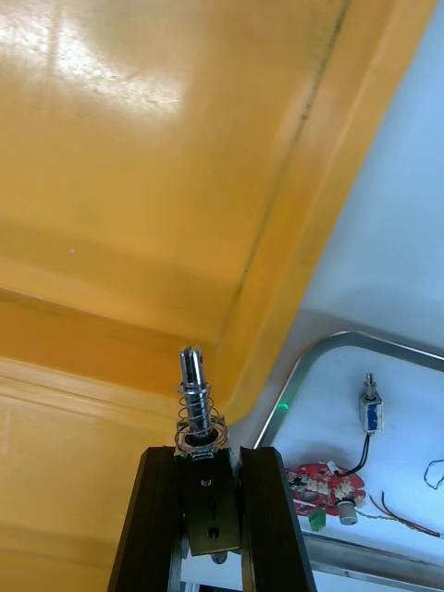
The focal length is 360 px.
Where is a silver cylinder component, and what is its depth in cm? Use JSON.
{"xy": [347, 512], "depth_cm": 33.1}
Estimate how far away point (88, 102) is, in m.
0.219
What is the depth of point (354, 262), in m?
0.263
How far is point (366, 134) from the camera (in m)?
0.165
